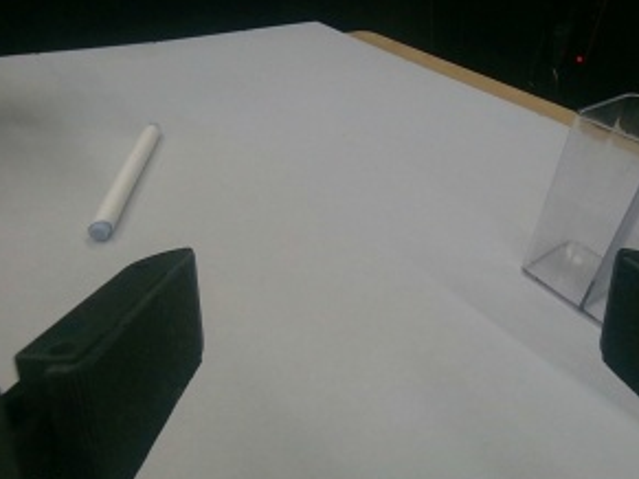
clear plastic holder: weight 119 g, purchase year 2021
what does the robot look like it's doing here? it looks like it may be about to pick up the white marker-like stick and put it in the clear holder.
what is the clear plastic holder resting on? a white tabletop
Does the point at column 128, row 390 lie beyond 40 millimeters of the camera? Reply YES or NO. YES
Tell me the distance between the camera and the point at column 275, row 62. (in mm) Digits only. 580
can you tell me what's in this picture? a dark two-fingered gripper is over a white table with a white marker-like stick on the left and a clear plastic holder on the right.
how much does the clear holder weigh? 119 g
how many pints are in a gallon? there are 8 pints in a gallon.
From where this photo was taken, how far away is the point at column 124, row 7? (in mm) Digits only. 650
i need the depth for the stick at column 124, row 181
(in mm) Digits only. 328
